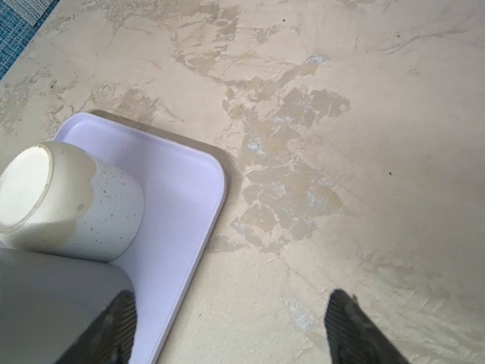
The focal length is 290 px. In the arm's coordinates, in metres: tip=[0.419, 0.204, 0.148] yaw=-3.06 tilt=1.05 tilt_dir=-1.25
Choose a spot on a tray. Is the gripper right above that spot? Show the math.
Tray: at (182, 183)
Going straight down, the gripper lands at: (298, 319)
Offset right in the image ≈ -0.099 m
Offset up in the image ≈ 0.109 m
Image right, in the arm's axes = (cos(yaw), sin(yaw)) = (cos(-3.06), sin(-3.06)) = (-0.997, -0.082)
Image up, in the arm's axes = (-sin(yaw), cos(yaw)) = (0.082, -0.997)
Move = offset right × image right + offset up × image up = -0.099 × (-0.997, -0.082) + 0.109 × (0.082, -0.997) = (0.108, -0.101) m
Goal = tip + move = (0.419, 0.204) + (0.108, -0.101) = (0.527, 0.103) m
Distance to move = √(0.108² + (-0.101)²) = 0.148 m
Lined up (within 0.02 m)? 0.148 ≥ 0.02, so no
